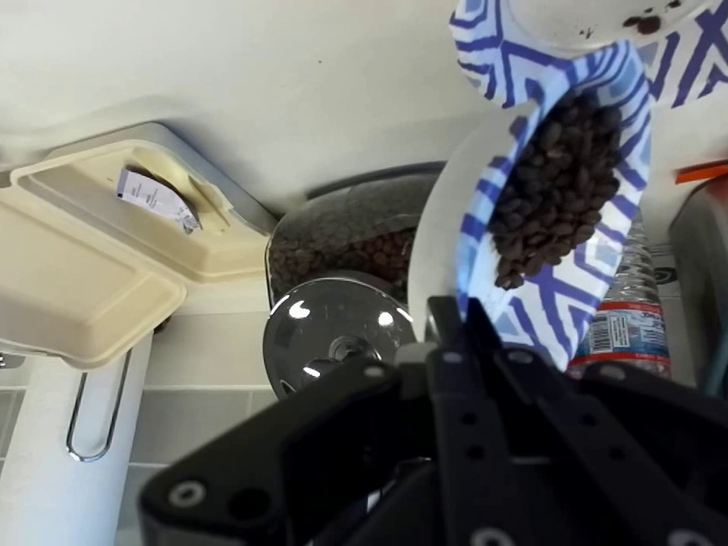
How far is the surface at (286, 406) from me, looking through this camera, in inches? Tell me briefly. It's 4.2 in away.
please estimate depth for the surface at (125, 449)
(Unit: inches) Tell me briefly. About 26.2 in from the camera.
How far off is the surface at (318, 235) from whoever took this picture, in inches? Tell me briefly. Close to 15.2 in.
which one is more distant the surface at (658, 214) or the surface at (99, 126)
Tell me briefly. The surface at (658, 214) is further away.
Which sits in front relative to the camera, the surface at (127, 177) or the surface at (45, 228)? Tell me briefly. That would be the surface at (127, 177).
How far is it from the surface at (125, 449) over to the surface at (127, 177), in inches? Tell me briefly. 15.3 in
